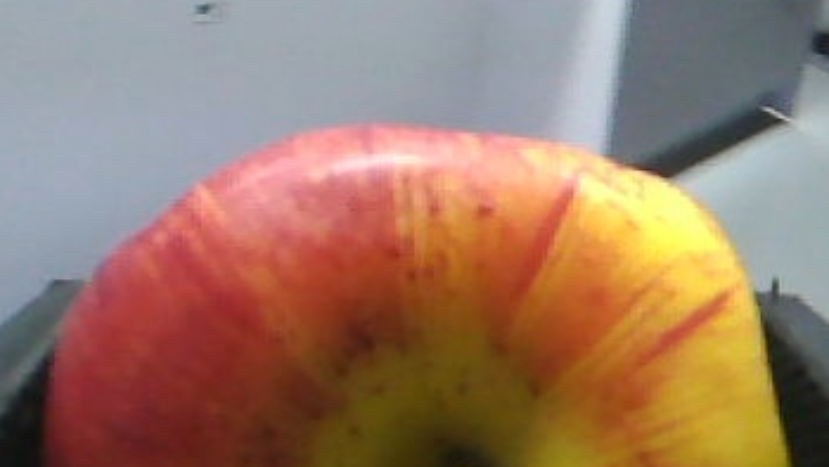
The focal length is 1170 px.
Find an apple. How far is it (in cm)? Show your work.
Location: (415, 406)
Endpoints: (48, 405), (773, 405)
Span in the image = 773 - 48 = 725 px
True span ≈ 6.0 cm
Distance = focal length × true span / span in the image = 1170 × 6.0 / 725 = 9.7 cm
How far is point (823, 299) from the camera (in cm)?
191.8
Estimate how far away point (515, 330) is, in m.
0.097
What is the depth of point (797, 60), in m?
2.394
